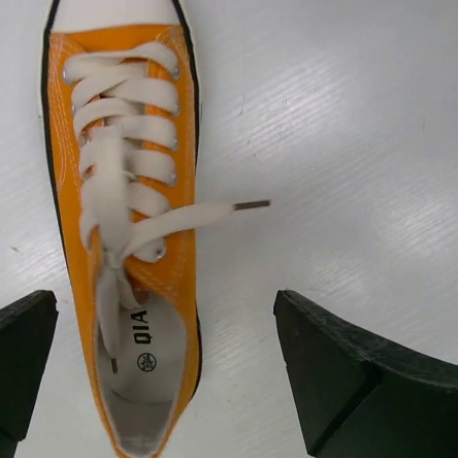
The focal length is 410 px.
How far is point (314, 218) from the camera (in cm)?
23.5
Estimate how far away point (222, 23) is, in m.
0.22
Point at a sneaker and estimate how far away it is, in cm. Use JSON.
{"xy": [121, 103], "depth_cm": 17.8}
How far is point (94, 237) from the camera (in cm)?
16.8
